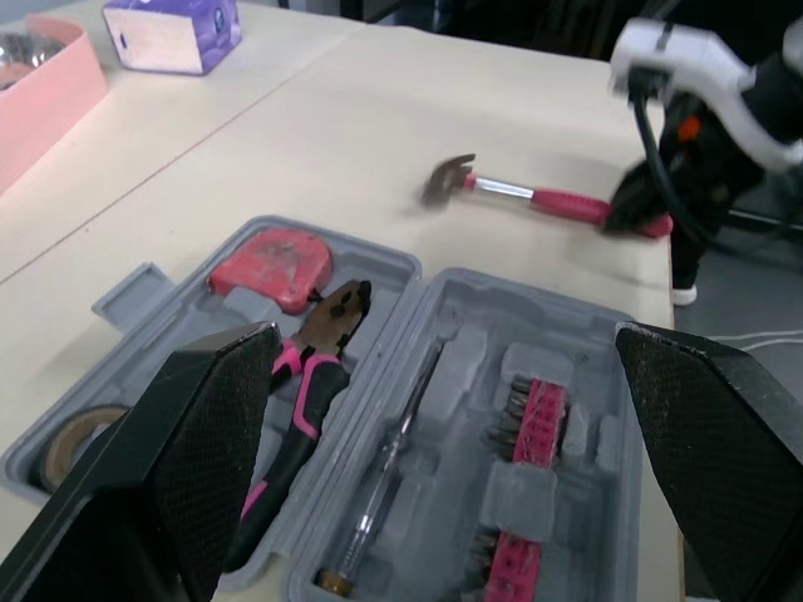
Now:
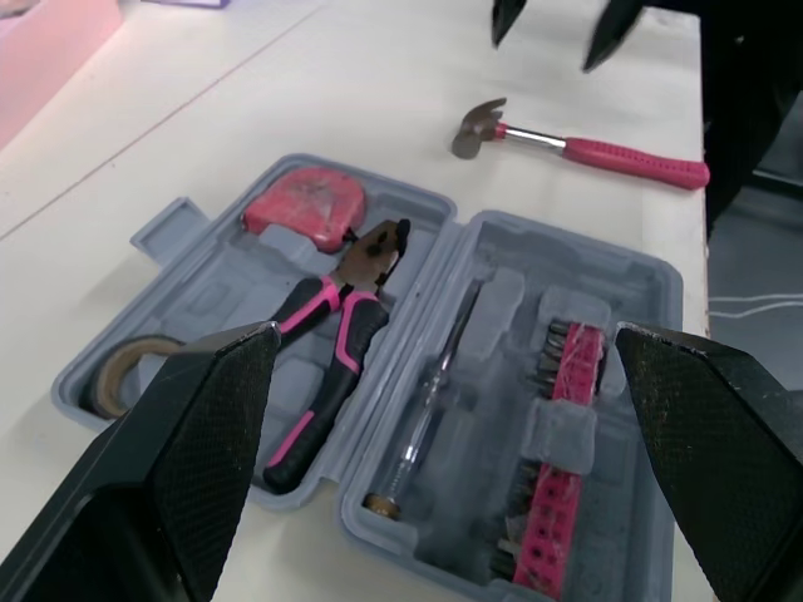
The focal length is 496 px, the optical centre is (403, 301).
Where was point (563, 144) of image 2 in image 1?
[531, 196]
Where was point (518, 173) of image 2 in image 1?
[486, 228]
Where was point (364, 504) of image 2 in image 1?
[315, 581]
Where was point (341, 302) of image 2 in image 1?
[302, 366]
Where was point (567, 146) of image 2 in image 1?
[534, 197]
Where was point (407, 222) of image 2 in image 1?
[368, 284]
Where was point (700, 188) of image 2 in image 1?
[665, 236]
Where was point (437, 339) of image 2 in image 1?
[397, 400]
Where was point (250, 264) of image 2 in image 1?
[213, 327]
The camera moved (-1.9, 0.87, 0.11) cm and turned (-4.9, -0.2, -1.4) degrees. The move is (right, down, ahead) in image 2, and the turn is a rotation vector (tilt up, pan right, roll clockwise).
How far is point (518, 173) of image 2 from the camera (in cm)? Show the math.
Same point in image 1: (486, 228)
Lens distortion: small
Without the rotation = (486, 228) rotated by (4.9, 0.2, 1.4) degrees = (491, 186)
Disparity in x = 491 - 518 = -27 px
Pixels from centre = 491 - 403 = 88 px
Depth = (focal length * move right - pixels from centre * move ahead) / disparity = (496 * (-1.9) - 88 * 0.11) / (-27) = (-942.4 - 9.68) / (-27) = -952.08 / (-27) = 35.3 cm
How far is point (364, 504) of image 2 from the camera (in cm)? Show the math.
Same point in image 1: (315, 581)
Lens distortion: small
Without the rotation = (315, 581) rotated by (4.9, 0.2, 1.4) degrees = (314, 525)
Disparity in x = 314 - 364 = -50 px
Pixels from centre = 314 - 403 = -89 px
Depth = (focal length * move right - pixels from centre * move ahead) / disparity = (496 * (-1.9) - (-89) * 0.11) / (-50) = (-942.4 - (-9.79)) / (-50) = -932.61 / (-50) = 18.7 cm
